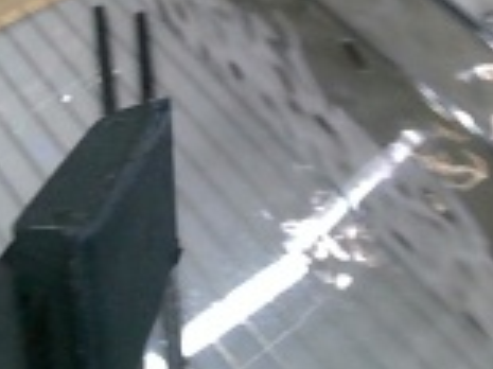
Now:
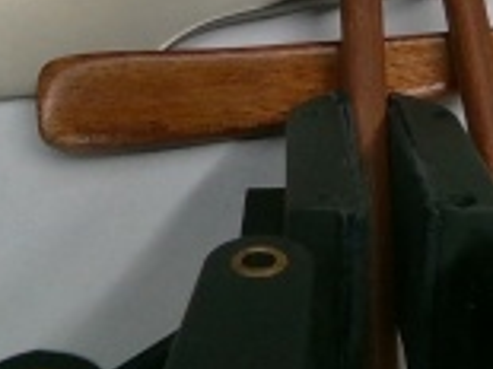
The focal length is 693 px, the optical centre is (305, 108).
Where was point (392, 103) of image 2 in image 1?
on the gripper
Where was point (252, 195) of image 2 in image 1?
on the gripper
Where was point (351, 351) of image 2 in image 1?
on the gripper
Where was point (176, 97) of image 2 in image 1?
out of view
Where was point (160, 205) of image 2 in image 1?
out of view
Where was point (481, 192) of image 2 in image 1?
on the gripper
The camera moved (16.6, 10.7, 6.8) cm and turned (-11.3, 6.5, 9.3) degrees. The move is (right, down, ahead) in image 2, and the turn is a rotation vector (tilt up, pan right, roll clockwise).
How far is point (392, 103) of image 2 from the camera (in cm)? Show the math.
Same point in image 1: it moves with the camera, so can't triangulate
Depth by eye ≈ 9.6 cm
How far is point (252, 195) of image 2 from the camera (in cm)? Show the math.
Same point in image 1: it moves with the camera, so can't triangulate
Depth by eye ≈ 8.8 cm
